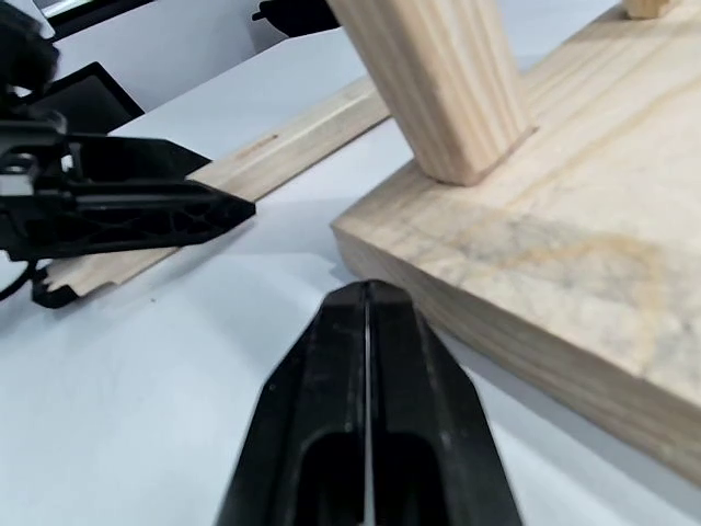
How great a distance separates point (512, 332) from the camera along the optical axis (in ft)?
0.244

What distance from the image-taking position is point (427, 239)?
9.2 centimetres

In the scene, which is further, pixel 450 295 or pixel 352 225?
pixel 352 225

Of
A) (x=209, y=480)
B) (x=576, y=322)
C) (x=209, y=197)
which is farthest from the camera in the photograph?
(x=209, y=197)

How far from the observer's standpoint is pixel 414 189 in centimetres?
11.2

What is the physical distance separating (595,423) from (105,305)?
211 millimetres

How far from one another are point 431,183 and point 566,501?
8.9 cm

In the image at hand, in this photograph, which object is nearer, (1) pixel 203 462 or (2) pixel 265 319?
(1) pixel 203 462

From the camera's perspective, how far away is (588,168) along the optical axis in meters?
0.086

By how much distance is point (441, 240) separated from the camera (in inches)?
3.52

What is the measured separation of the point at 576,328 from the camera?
6.3 centimetres

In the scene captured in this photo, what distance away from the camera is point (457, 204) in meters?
0.097

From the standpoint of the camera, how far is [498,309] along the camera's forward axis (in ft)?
0.238

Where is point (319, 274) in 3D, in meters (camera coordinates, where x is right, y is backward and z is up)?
(-0.015, -0.138, 0.002)

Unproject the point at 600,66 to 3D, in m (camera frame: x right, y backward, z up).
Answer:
(0.089, -0.120, 0.077)

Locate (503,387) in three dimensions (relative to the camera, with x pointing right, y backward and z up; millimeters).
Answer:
(37, -83, -27)

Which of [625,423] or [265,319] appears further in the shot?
[265,319]

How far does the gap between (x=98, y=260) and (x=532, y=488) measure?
211mm

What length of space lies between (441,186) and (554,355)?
0.060 m

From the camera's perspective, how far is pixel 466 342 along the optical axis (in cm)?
9.1

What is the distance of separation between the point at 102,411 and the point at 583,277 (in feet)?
0.517

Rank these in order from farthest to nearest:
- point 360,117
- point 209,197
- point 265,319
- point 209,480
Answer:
1. point 360,117
2. point 209,197
3. point 265,319
4. point 209,480

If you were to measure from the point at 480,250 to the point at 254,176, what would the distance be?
0.158 metres
